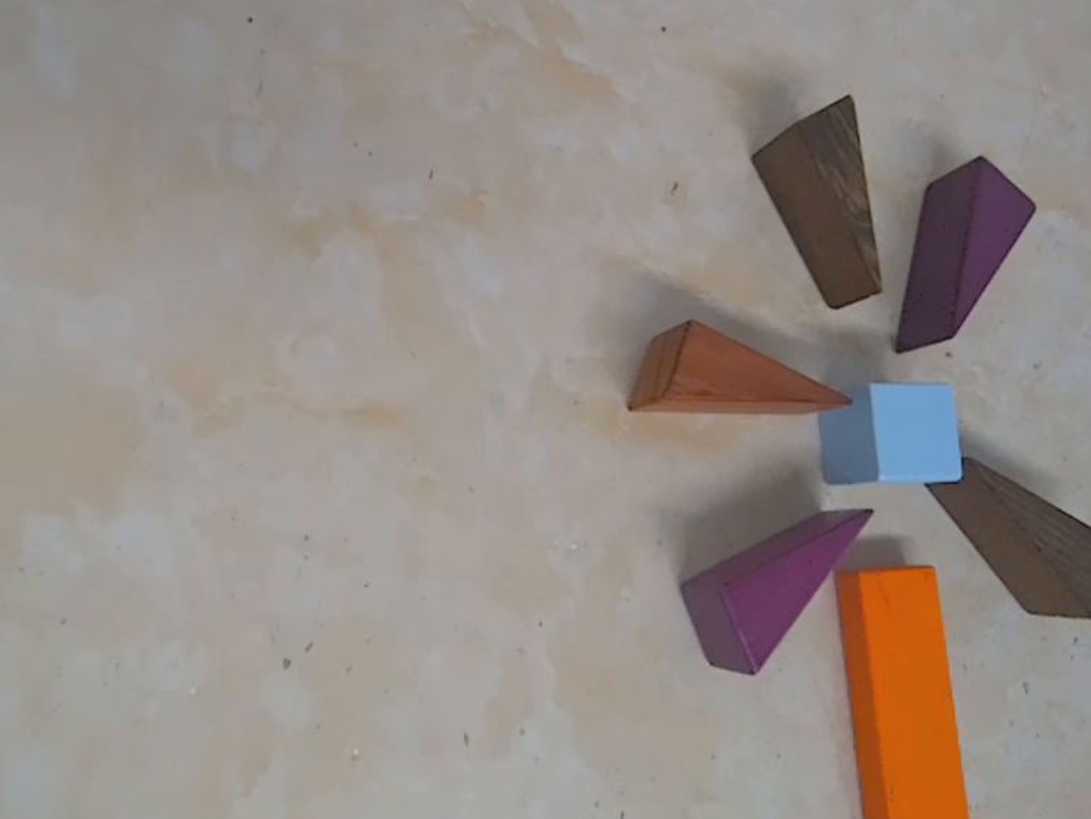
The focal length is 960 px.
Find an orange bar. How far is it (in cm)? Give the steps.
Location: (894, 632)
Opposite edges: (853, 723), (956, 711)
Apparent span = sqrt((956 - 853)^2 + (723 - 711)^2) = 104 px
True span: about 3.3 cm
Depth = focal length * true span / apparent span = 960 * 3.3 / 104 = 30.5 cm
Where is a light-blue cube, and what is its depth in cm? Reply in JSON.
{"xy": [894, 435], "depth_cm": 30.2}
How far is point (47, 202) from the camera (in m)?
0.293
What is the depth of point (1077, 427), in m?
0.348
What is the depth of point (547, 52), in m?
0.333
